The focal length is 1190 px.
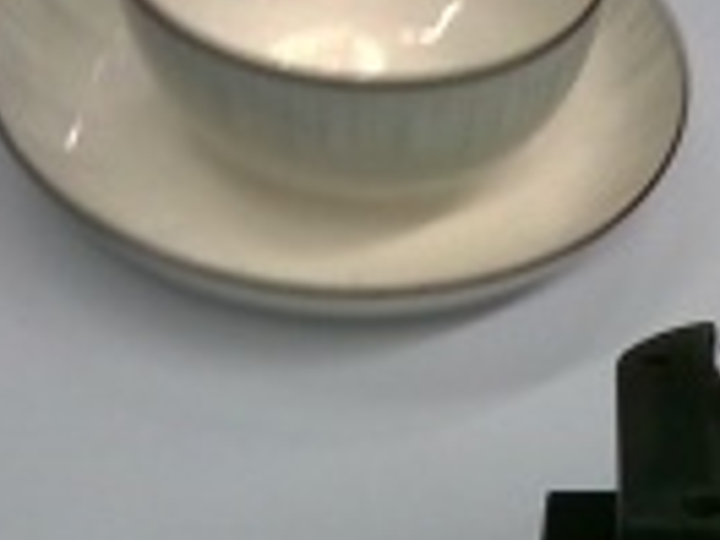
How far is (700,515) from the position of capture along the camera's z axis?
0.082 meters

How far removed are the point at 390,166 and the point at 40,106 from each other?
0.095 meters

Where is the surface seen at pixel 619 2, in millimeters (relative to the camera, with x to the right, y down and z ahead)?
(76, -78, 348)

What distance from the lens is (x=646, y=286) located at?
312 millimetres

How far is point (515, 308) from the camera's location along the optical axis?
0.307m

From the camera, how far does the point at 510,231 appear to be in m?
0.310

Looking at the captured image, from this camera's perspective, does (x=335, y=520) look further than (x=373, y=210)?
No

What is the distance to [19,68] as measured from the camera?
322 mm

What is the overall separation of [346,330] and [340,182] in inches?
1.53

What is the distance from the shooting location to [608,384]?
0.954ft

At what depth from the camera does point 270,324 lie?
0.302 m

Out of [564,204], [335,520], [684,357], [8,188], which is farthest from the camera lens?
[8,188]

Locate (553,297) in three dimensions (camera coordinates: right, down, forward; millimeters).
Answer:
(51, 7, 309)

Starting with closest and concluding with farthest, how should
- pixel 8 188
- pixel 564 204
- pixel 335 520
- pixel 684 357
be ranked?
pixel 684 357 < pixel 335 520 < pixel 564 204 < pixel 8 188

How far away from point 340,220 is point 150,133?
54mm

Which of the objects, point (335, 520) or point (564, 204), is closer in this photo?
point (335, 520)

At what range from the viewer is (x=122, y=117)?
12.94 inches

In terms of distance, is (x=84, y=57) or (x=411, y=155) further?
(x=84, y=57)

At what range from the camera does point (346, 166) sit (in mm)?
276

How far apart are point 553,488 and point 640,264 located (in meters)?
0.077

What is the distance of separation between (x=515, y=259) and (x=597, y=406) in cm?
4.4

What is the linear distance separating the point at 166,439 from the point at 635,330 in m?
0.118

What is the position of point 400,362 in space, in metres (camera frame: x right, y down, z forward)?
(0.011, 0.023, 0.295)
